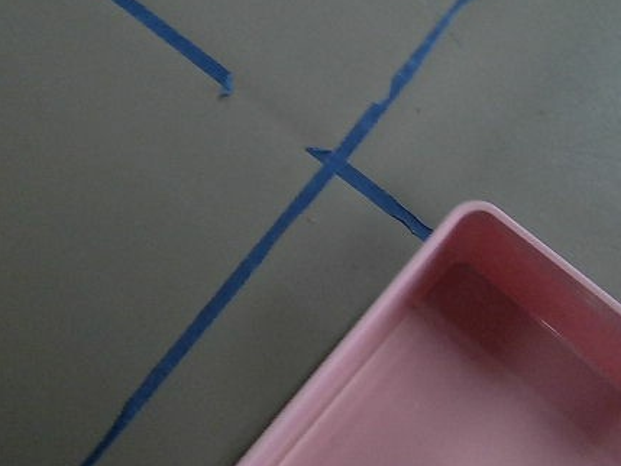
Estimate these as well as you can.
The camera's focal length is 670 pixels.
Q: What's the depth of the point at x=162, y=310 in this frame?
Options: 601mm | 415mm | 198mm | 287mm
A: 415mm
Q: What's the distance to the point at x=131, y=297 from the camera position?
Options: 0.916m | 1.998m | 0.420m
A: 0.420m
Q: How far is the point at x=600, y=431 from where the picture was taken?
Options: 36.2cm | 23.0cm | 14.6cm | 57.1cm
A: 36.2cm
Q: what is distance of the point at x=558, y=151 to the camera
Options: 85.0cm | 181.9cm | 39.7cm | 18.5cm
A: 39.7cm
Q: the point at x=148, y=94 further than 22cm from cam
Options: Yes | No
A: Yes
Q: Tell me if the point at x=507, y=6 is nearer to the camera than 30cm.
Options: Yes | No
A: No
